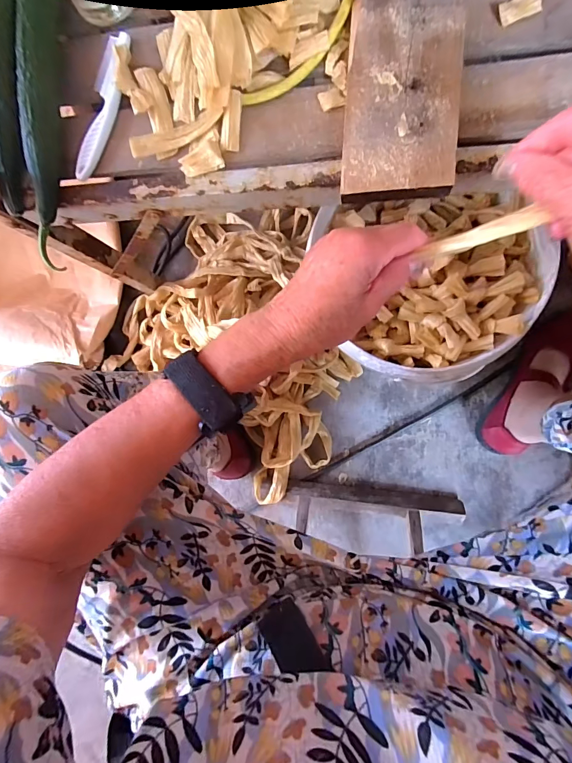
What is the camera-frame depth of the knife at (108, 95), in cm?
34.9
